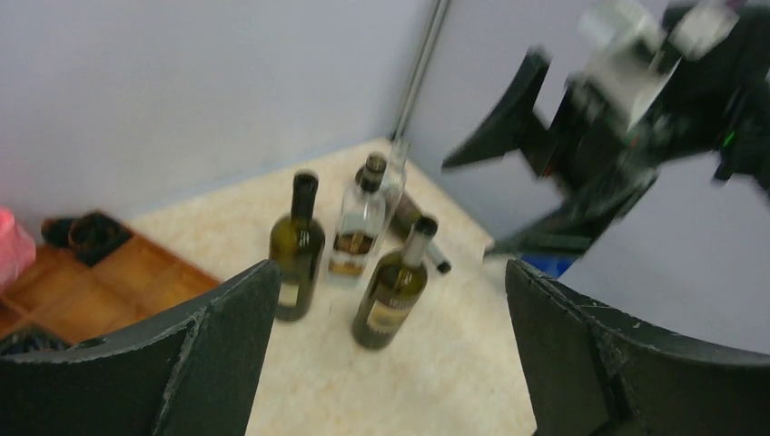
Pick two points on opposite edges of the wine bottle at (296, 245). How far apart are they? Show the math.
Physical size: about 7.0 cm
Opposite edges: (270, 244), (324, 247)
Apparent size = sqrt((324 - 270)^2 + (247 - 244)^2) = 54 px
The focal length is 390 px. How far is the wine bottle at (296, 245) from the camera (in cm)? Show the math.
Distance from the camera = focal length * physical size / apparent size = 390 * 7.0 / 54 = 50.6 cm
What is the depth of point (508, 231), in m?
0.94
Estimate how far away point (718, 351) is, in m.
0.07
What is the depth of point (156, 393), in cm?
7.1
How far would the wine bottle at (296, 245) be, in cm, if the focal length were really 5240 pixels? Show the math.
Distance from the camera = focal length * physical size / apparent size = 5240 * 7.0 / 54 = 679.3 cm
